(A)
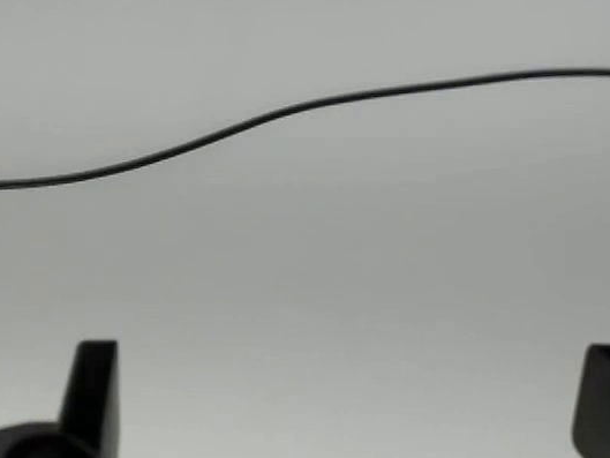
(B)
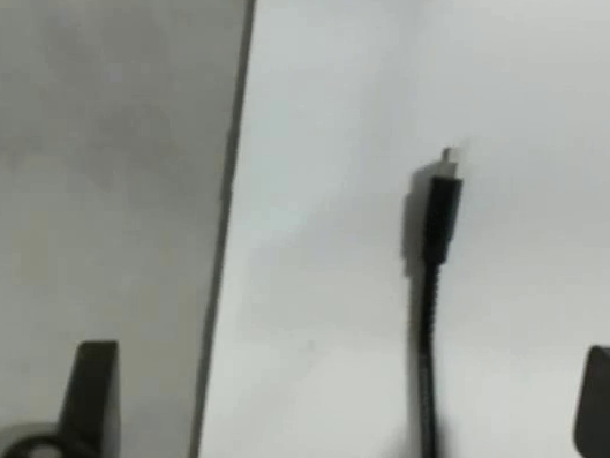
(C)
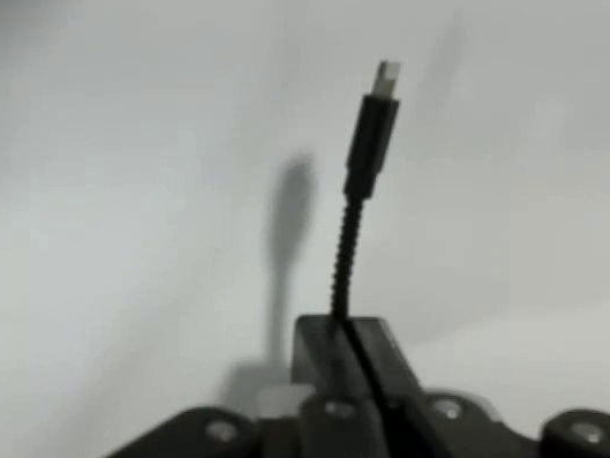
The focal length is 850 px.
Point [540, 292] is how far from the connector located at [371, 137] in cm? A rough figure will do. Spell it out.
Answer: Seven centimetres
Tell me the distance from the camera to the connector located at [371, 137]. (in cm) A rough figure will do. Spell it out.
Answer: Sixteen centimetres
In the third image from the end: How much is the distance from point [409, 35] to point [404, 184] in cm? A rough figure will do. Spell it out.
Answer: Nine centimetres
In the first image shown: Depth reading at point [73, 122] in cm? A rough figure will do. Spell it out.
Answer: Fifty centimetres
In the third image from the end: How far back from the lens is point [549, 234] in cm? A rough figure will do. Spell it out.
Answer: Fifty-eight centimetres
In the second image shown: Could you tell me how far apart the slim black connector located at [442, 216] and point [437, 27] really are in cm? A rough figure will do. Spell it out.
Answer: Five centimetres
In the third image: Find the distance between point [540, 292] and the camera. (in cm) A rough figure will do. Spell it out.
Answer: Twenty centimetres
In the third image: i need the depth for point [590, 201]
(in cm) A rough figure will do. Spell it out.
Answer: Twenty centimetres
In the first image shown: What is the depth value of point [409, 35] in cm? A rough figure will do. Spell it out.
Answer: Fifty-four centimetres
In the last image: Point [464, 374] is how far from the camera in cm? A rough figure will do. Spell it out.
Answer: Twenty centimetres
